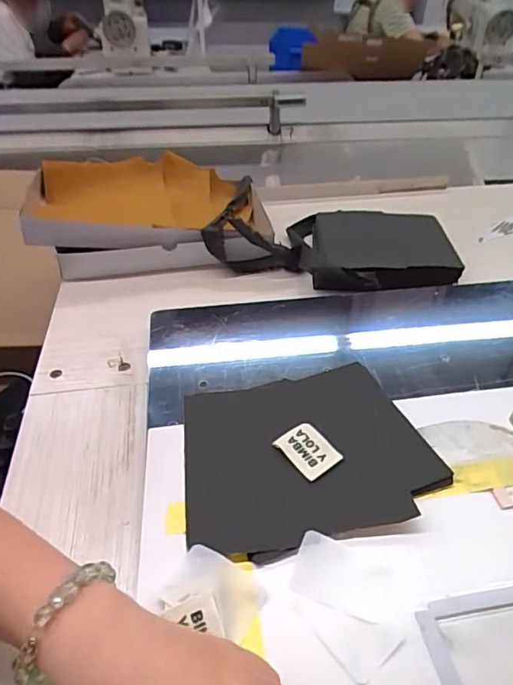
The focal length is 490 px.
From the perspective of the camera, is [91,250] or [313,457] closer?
[313,457]

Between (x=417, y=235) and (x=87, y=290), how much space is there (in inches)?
19.15

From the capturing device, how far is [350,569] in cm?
32.5

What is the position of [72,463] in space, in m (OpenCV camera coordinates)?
(-0.156, 0.103, 0.416)

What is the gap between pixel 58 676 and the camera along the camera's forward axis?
22.6 centimetres

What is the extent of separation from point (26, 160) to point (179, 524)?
2.934ft

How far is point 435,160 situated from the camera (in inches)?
50.63

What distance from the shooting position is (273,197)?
809mm

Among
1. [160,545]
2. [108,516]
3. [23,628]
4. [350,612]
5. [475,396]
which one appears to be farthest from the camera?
[475,396]

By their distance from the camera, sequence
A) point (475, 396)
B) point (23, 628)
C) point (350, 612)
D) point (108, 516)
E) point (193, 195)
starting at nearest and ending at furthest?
point (23, 628), point (350, 612), point (108, 516), point (475, 396), point (193, 195)

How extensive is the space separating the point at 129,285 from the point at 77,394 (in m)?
0.186

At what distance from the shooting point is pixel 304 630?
0.979 ft

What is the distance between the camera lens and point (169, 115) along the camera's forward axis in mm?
1058

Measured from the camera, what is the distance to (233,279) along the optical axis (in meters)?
0.635

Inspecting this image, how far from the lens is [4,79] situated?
1798 mm

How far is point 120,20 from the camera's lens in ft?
4.847

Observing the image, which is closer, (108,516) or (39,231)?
(108,516)

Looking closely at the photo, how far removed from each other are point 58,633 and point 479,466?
0.315 meters

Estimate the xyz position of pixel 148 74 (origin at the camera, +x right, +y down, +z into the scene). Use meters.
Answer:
(-0.326, -0.808, 1.487)

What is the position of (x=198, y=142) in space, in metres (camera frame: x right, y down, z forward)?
(-0.134, -0.459, 1.130)

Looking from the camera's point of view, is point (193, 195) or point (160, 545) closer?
point (160, 545)

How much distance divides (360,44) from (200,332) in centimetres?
173.5
